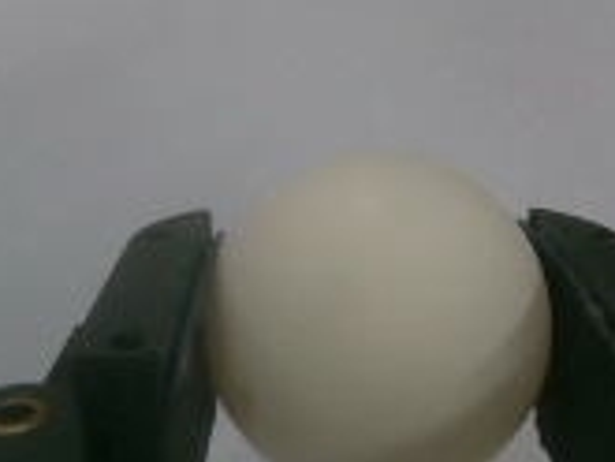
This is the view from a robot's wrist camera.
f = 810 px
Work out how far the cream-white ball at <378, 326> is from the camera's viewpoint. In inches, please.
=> 2.8 in
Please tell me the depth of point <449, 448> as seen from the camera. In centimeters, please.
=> 7.7 cm
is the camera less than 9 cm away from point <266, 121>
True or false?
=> false
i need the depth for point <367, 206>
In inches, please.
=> 3.0 in
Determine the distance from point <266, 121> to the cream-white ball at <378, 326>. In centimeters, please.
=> 14.3 cm
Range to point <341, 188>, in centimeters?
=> 7.8 cm
